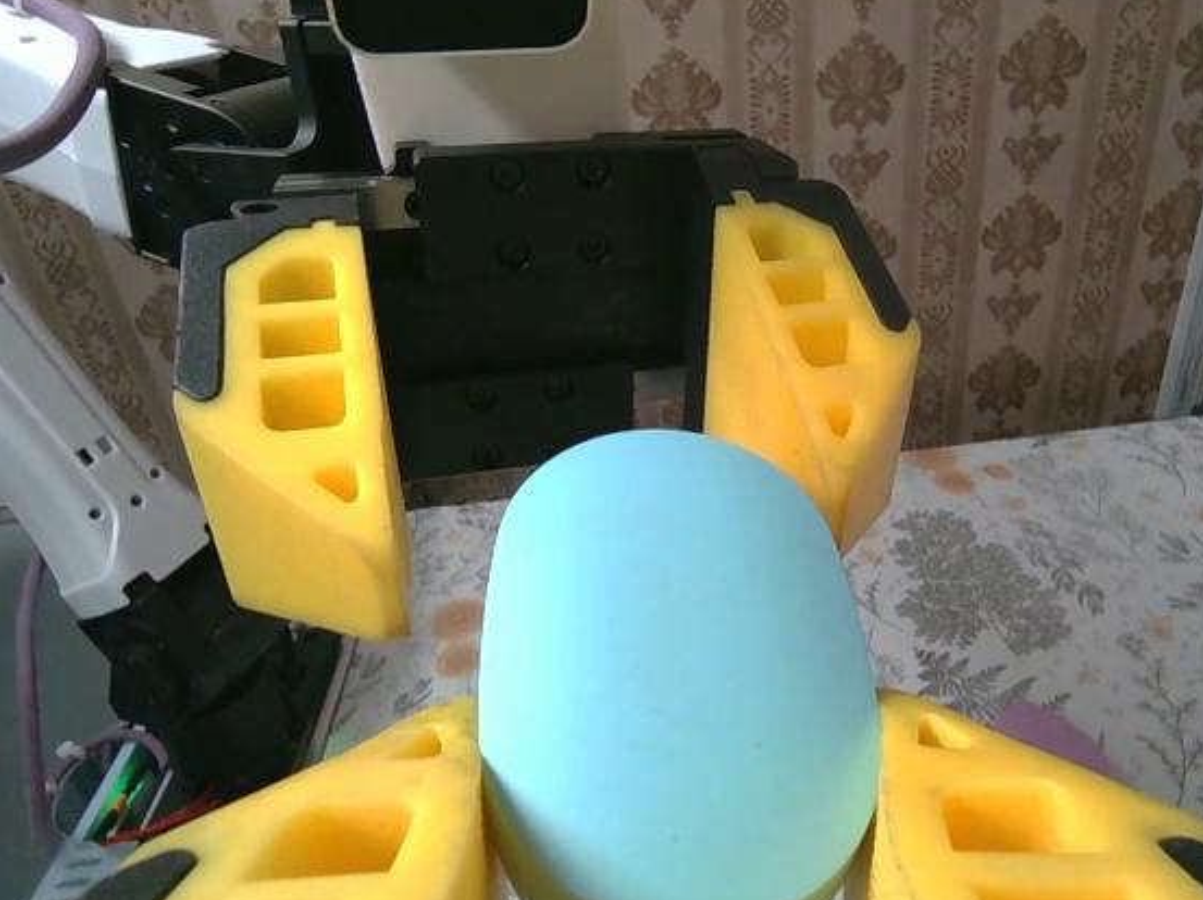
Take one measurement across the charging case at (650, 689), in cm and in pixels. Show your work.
Real size ≈ 3.9 cm
Opposite edges: (479, 689), (875, 689)
Apparent size = 875 − 479 = 396 px
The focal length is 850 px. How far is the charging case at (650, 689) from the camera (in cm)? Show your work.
Distance = focal length × real size ÷ apparent size = 850 × 3.9 ÷ 396 = 8.4 cm
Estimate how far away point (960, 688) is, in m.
0.499
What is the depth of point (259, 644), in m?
0.444
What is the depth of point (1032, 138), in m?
0.679
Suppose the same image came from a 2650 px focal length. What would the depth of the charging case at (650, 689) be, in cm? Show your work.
Distance = focal length × real size ÷ apparent size = 2650 × 3.9 ÷ 396 = 26.1 cm
